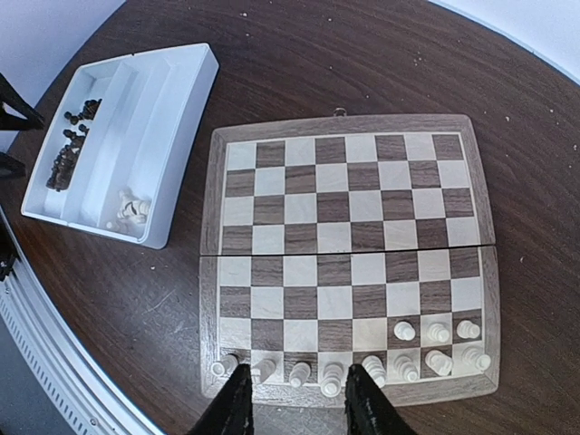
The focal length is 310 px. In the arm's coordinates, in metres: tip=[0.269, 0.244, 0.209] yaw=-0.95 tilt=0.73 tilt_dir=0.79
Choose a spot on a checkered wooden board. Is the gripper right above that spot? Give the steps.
Checkered wooden board: at (347, 235)
Spot straight below the gripper: (329, 336)
Offset right in the image ≈ 0.019 m
Offset up in the image ≈ 0.090 m
Image right, in the arm's axes = (cos(yaw), sin(yaw)) = (cos(-0.95), sin(-0.95)) = (0.582, -0.813)
Image up, in the arm's axes = (-sin(yaw), cos(yaw)) = (0.813, 0.582)
Move = offset right × image right + offset up × image up = 0.019 × (0.582, -0.813) + 0.090 × (0.813, 0.582) = (0.084, 0.037) m
New position = tip + move = (0.269, 0.244) + (0.084, 0.037) = (0.353, 0.281) m
Distance to move = √(0.084² + 0.037²) = 0.092 m
Lined up (within 0.02 m)? 0.092 ≥ 0.02, so no
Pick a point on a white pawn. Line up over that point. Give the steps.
White pawn: at (468, 330)
Spot straight below the gripper: (329, 336)
Offset right in the image ≈ 0.121 m
Offset up in the image ≈ -0.006 m
Image right, in the arm's axes = (cos(yaw), sin(yaw)) = (cos(-0.95), sin(-0.95)) = (0.582, -0.813)
Image up, in the arm's axes = (-sin(yaw), cos(yaw)) = (0.813, 0.582)
Move = offset right × image right + offset up × image up = 0.121 × (0.582, -0.813) + (-0.006) × (0.813, 0.582) = (0.066, -0.102) m
New position = tip + move = (0.269, 0.244) + (0.066, -0.102) = (0.335, 0.142) m
Distance to move = √(0.066² + (-0.102)²) = 0.121 m
Lined up before the move (within 0.02 m)? 0.121 ≥ 0.02, so no
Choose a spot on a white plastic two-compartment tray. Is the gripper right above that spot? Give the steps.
White plastic two-compartment tray: at (154, 92)
Spot straight below the gripper: (329, 336)
Offset right in the image ≈ -0.225 m
Offset up in the image ≈ 0.306 m
Image right, in the arm's axes = (cos(yaw), sin(yaw)) = (cos(-0.95), sin(-0.95)) = (0.582, -0.813)
Image up, in the arm's axes = (-sin(yaw), cos(yaw)) = (0.813, 0.582)
Move = offset right × image right + offset up × image up = -0.225 × (0.582, -0.813) + 0.306 × (0.813, 0.582) = (0.118, 0.361) m
New position = tip + move = (0.269, 0.244) + (0.118, 0.361) = (0.387, 0.605) m
Distance to move = √(0.118² + 0.361²) = 0.380 m
Lined up (within 0.02 m)? 0.380 ≥ 0.02, so no
